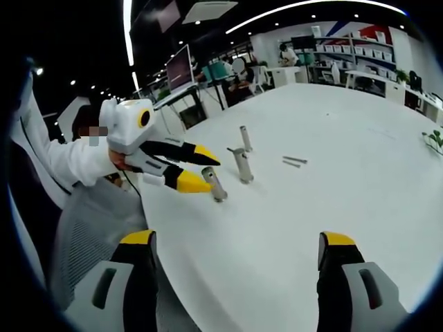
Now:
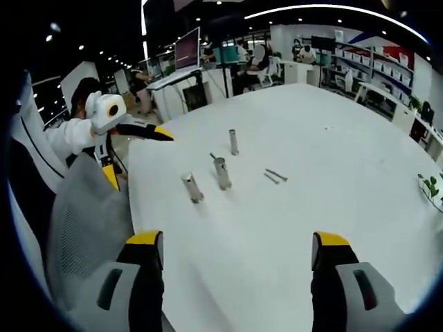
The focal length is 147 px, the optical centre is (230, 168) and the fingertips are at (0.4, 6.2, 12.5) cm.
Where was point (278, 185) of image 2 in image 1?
[299, 169]
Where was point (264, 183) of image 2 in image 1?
[285, 169]
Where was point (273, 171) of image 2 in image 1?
[290, 157]
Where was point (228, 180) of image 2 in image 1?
[250, 173]
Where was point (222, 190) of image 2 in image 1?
[245, 184]
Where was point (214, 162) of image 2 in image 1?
[234, 154]
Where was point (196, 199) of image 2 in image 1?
[219, 198]
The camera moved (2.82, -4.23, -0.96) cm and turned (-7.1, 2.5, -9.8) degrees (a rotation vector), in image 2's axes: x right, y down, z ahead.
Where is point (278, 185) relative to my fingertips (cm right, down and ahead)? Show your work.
Match in image 1: (299, 169)
Lens distortion: small
Without the rotation = (299, 169) rotated by (7.1, -2.5, 9.8) degrees = (292, 162)
Disparity in y = 162 - 185 = -23 px
Pixels from centre = 162 - 168 = -6 px
Depth = (focal length * move down - pixels from centre * move ahead) / disparity = (147 * (-4.23) - (-6) * (-0.96)) / (-23) = (-621.81 - 5.76) / (-23) = -627.57 / (-23) = 27.3 cm
Right of the camera ~ 9.3 cm
Down from the camera ~ 3.3 cm
From the fingertips = (right, down, depth) - fingertips = (9.3, 3.3, 27.3) - (0.4, 6.2, 12.5) = (8.9, -2.9, 14.8) cm
Is that point where the fingertips would close? no
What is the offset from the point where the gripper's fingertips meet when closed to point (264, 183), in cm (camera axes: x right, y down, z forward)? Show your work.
Match in image 1: (285, 169)
Lens distortion: small
Without the rotation = (285, 169) rotated by (7.1, -2.5, 9.8) degrees = (279, 160)
Disparity in y = 160 - 183 = -23 px
Pixels from centre = 160 - 168 = -8 px
Depth = (focal length * move down - pixels from centre * move ahead) / disparity = (147 * (-4.23) - (-8) * (-0.96)) / (-23) = (-621.81 - 7.68) / (-23) = -629.49 / (-23) = 27.4 cm
Right of the camera ~ 6.5 cm
Down from the camera ~ 2.8 cm
From the fingertips = (right, down, depth) - fingertips = (6.5, 2.8, 27.4) - (0.4, 6.2, 12.5) = (6.1, -3.4, 14.9) cm
Is that point where the fingertips would close? no
